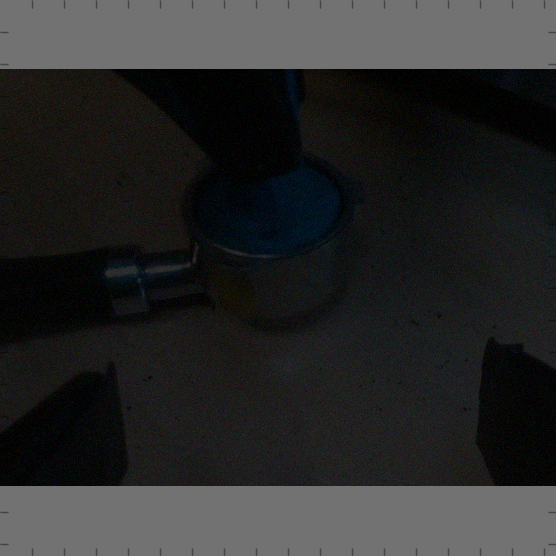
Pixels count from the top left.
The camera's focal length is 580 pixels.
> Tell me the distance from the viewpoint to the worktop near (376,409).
About 20.1 centimetres.
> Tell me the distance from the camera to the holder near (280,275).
About 18.4 centimetres.
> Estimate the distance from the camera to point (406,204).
About 25.3 centimetres.
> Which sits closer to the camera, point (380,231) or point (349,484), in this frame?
Point (349,484).
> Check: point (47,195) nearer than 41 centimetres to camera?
Yes.
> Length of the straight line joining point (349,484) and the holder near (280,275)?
About 7.1 centimetres.
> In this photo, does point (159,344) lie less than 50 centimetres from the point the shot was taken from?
Yes.
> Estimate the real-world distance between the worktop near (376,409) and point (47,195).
About 17.3 centimetres.
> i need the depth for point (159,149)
About 28.0 centimetres.
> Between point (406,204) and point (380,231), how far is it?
About 1.9 centimetres.
